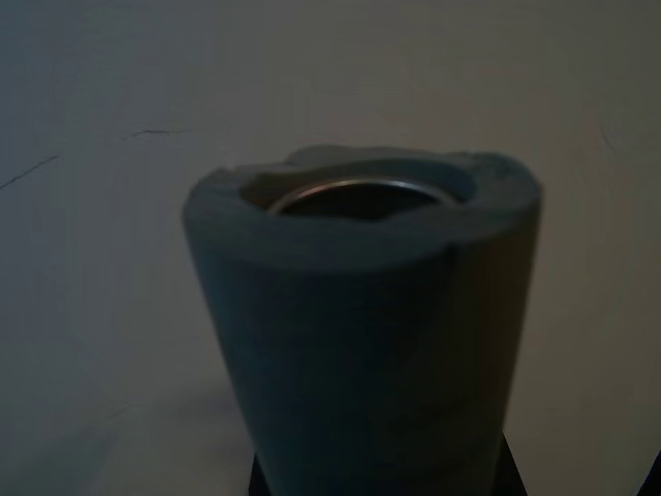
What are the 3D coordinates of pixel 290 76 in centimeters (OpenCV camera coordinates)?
(-1.6, -6.7, 16.9)

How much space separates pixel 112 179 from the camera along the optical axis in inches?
6.97

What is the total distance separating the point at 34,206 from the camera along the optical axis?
0.179 meters

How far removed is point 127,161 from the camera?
6.86 inches

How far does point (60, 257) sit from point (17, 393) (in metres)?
0.097

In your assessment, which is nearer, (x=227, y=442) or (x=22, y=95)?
(x=22, y=95)

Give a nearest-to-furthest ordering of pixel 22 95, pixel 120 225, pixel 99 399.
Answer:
pixel 22 95
pixel 120 225
pixel 99 399

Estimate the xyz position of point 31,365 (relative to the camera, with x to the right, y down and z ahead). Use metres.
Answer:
(-0.159, 0.065, 0.221)

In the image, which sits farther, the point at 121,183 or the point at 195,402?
the point at 195,402

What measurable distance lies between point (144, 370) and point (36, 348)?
5.4 centimetres

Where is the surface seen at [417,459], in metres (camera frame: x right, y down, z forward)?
(0.016, 0.039, 0.076)

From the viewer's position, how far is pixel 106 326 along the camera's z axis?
0.703 ft

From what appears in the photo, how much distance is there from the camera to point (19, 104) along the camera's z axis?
16.0cm

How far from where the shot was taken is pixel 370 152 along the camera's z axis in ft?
0.570

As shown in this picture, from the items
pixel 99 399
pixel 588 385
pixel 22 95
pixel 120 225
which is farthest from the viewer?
pixel 588 385

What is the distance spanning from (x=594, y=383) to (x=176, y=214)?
11.80 inches

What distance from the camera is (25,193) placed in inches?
6.93

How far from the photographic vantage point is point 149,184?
0.591 feet

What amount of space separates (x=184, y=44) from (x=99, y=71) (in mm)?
34

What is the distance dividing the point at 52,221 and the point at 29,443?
0.157 metres

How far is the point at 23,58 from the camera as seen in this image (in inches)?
6.03

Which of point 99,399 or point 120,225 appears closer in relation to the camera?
point 120,225

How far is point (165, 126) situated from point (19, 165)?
0.062 metres
